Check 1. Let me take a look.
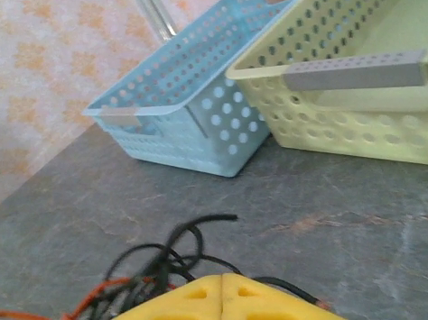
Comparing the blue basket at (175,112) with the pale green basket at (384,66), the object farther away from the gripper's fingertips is the blue basket.
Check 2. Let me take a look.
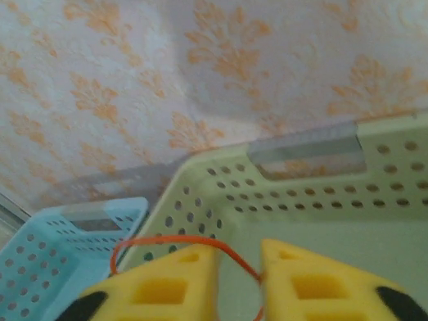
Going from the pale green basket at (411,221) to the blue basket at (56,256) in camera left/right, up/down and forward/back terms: 12.7 inches to the left, 3.3 inches down and 6.1 inches forward.
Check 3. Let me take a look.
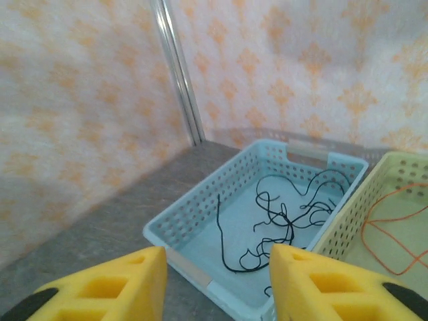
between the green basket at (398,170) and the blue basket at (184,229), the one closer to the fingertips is the blue basket.
